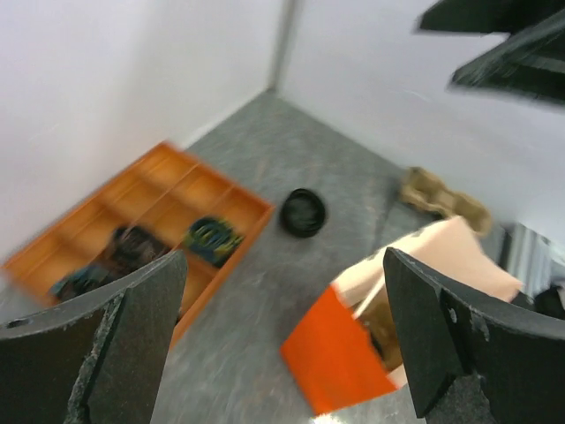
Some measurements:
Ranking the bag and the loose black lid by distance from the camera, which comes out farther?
the loose black lid
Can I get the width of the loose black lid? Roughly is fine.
~9 centimetres
